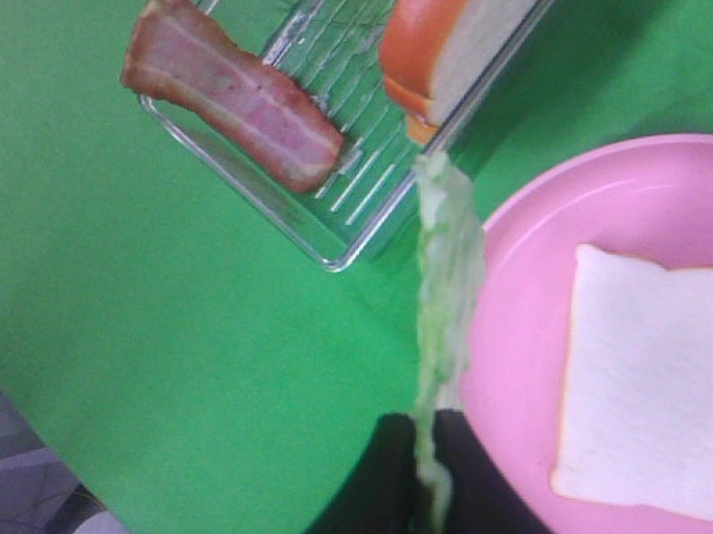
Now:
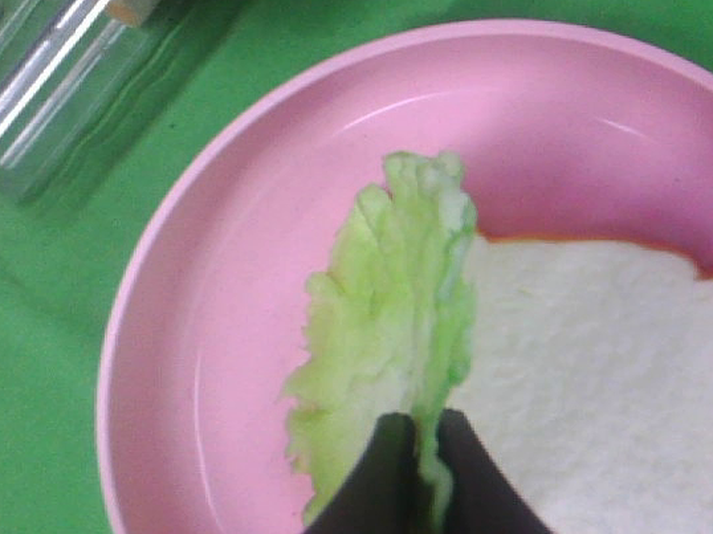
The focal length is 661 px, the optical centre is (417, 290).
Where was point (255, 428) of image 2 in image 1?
[507, 405]
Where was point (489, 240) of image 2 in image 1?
[666, 269]
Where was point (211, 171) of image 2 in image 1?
[487, 236]
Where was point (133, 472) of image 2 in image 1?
hidden
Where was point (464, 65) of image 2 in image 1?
[643, 162]
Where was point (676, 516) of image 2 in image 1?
out of view
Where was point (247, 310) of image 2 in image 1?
[502, 325]
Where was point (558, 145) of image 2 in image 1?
out of view
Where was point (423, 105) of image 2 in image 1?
[616, 189]
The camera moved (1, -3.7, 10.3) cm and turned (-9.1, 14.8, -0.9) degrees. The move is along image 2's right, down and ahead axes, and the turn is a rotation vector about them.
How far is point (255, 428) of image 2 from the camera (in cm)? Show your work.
Match in image 1: (507, 405)
Lens distortion: small
With the camera's turn undone = (507, 405) rotated by (9.1, -14.8, 0.9) degrees = (334, 298)
Parallax in y = 298 − 428 = -130 px
Pixels from centre = 298 − 290 = 8 px
Depth = (focal length × move down − pixels from centre × move ahead) ÷ parallax = (661 × (-3.7) − 8 × 10.3) ÷ (-130) = (-2445.7 − 82.4) ÷ (-130) = -2528.1 ÷ (-130) = 19.4 cm
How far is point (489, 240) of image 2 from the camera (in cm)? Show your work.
Match in image 1: (666, 269)
Lens distortion: small
With the camera's turn undone = (666, 269) rotated by (9.1, -14.8, 0.9) degrees = (488, 169)
Parallax in y = 169 − 240 = -71 px
Pixels from centre = 169 − 290 = -121 px
Depth = (focal length × move down − pixels from centre × move ahead) ÷ parallax = (661 × (-3.7) − (-121) × 10.3) ÷ (-71) = (-2445.7 − (-1246.3)) ÷ (-71) = -1199.4 ÷ (-71) = 16.9 cm
